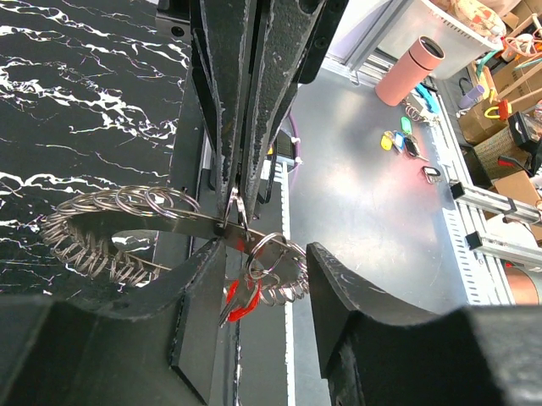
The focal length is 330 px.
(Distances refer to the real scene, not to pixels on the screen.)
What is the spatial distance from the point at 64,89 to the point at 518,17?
4.437 metres

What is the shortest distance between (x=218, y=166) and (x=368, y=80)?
713 mm

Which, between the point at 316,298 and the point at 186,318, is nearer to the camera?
the point at 186,318

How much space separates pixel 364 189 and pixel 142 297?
523mm

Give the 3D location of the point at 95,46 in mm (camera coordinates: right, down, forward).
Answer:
(-254, -229, 469)

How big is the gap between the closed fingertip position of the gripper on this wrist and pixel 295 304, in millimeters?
284

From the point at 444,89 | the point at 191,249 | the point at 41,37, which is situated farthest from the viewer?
the point at 444,89

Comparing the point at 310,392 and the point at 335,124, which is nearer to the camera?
the point at 310,392

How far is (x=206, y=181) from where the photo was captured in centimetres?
43.9

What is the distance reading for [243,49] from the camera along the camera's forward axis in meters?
0.105

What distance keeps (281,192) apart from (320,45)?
0.343m

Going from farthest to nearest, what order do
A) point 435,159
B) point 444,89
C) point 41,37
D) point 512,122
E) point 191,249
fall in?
point 444,89 > point 512,122 > point 435,159 > point 41,37 > point 191,249

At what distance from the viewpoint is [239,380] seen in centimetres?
34.4

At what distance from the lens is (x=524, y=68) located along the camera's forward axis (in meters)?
2.914

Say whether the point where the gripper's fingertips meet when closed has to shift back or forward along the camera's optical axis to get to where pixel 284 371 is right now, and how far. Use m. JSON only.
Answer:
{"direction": "forward", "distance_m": 0.218}

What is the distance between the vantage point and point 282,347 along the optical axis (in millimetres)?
379

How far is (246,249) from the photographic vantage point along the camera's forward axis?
136mm

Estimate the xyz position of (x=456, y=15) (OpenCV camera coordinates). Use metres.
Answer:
(0.404, -0.417, 0.714)

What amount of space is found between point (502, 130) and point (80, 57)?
2636 millimetres

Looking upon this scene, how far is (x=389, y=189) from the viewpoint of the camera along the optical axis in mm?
595

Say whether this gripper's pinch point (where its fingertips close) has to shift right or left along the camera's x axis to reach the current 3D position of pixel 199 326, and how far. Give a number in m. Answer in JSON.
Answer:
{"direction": "left", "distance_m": 0.021}

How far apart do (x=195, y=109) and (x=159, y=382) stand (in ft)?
1.556

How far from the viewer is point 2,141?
0.357 m

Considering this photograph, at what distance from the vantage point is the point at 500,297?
1.916 feet

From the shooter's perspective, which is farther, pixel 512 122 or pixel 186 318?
pixel 512 122

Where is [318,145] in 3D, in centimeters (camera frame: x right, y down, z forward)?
(8.0, -10.5, 57.0)

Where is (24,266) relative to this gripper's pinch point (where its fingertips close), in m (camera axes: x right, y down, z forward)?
(-0.236, 0.039, 0.164)
